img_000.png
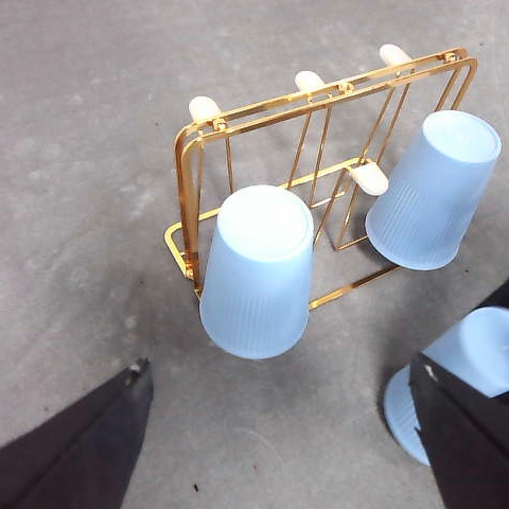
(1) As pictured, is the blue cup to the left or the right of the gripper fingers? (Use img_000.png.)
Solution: right
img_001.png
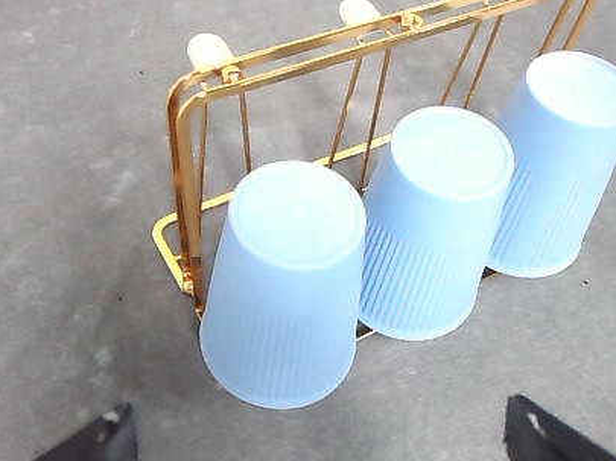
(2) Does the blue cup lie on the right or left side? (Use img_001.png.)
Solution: right
